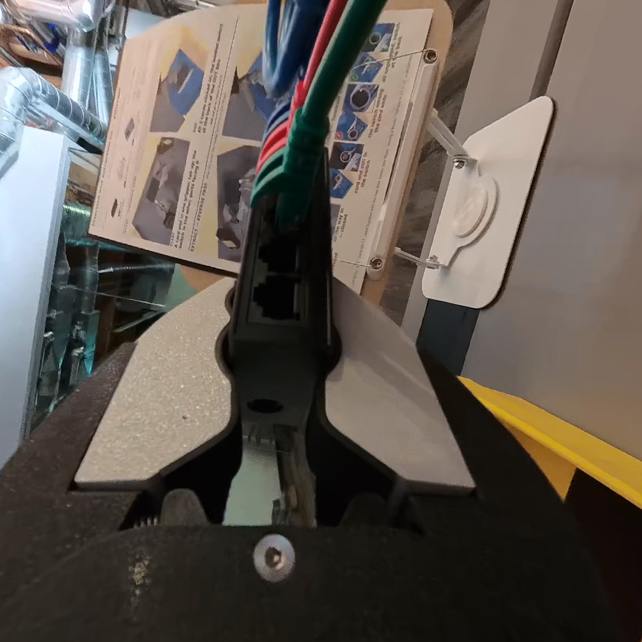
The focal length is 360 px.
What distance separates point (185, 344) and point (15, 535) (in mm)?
49

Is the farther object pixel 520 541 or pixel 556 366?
pixel 556 366

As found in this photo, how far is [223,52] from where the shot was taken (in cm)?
37.4

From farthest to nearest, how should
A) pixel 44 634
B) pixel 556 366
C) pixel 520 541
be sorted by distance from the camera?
pixel 556 366
pixel 520 541
pixel 44 634

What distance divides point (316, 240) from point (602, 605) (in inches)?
3.30

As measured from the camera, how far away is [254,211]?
0.323ft

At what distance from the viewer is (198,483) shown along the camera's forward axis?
6.7 centimetres

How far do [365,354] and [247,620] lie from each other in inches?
2.34

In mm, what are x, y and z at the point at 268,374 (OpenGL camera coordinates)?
(-14, -13, -92)

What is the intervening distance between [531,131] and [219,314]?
0.429 metres

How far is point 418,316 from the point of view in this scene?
55.2 cm

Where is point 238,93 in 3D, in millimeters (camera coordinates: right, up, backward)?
(-92, 251, -374)

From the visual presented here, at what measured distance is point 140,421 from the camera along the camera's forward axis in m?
0.070

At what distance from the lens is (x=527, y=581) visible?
56mm

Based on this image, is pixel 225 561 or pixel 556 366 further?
pixel 556 366

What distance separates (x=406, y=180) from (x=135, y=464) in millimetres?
343

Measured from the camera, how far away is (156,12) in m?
3.494

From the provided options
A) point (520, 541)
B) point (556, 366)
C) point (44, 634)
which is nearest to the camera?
point (44, 634)

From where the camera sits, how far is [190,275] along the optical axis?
405 millimetres

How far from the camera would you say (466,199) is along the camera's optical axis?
46.8 centimetres

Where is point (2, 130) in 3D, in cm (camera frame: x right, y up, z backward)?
(-200.8, 120.5, -198.0)

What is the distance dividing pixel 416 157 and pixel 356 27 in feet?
1.051
